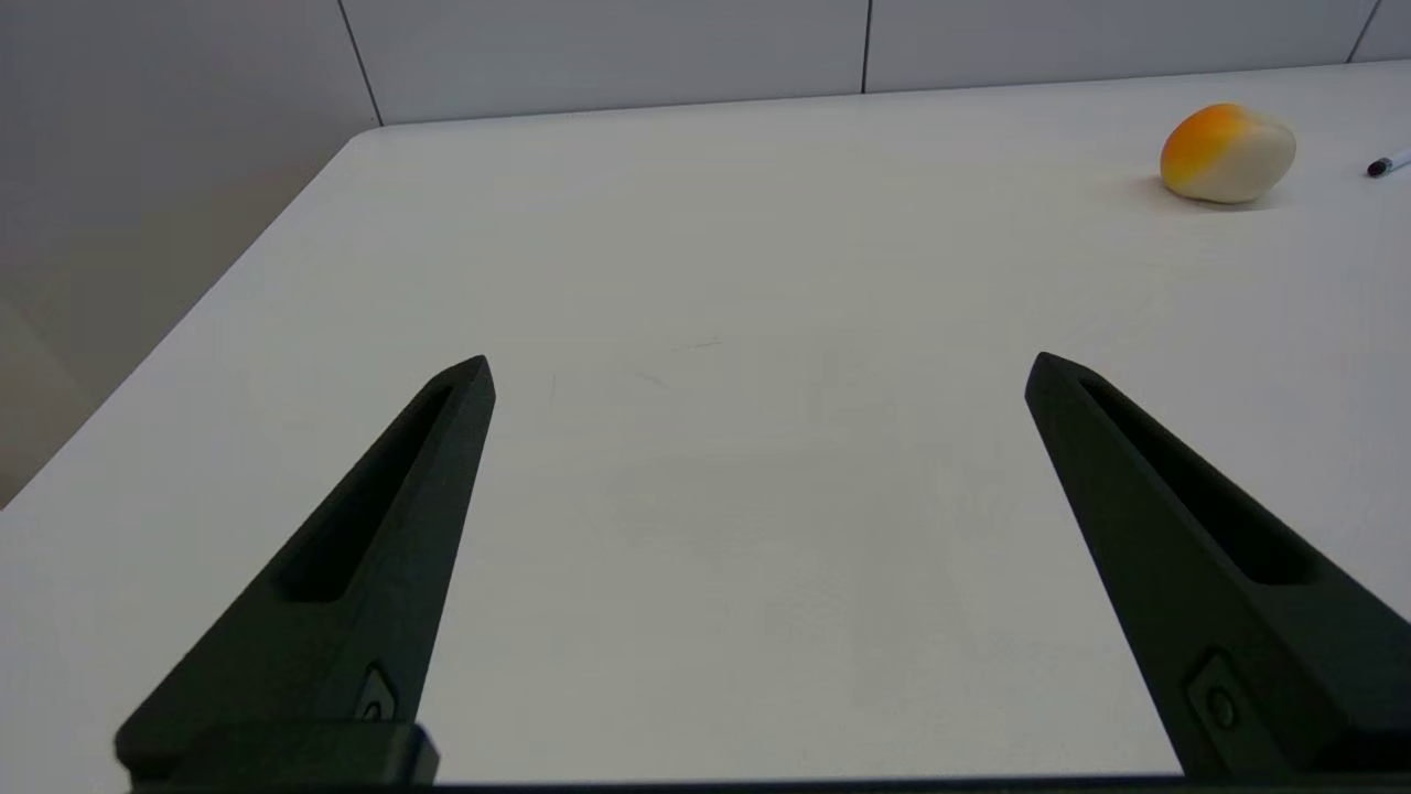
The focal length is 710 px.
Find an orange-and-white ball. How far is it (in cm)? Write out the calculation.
Position in the image: (1227, 156)
Opposite edges: (1221, 202), (1235, 105)
Apparent size = sqrt((1235 - 1221)^2 + (202 - 105)^2) = 98 px
Actual size: about 5.3 cm
Distance from the camera = focal length * actual size / apparent size = 710 * 5.3 / 98 = 38.4 cm
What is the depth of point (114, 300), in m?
0.681
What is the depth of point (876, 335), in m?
0.333
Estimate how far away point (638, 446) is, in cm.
28.5
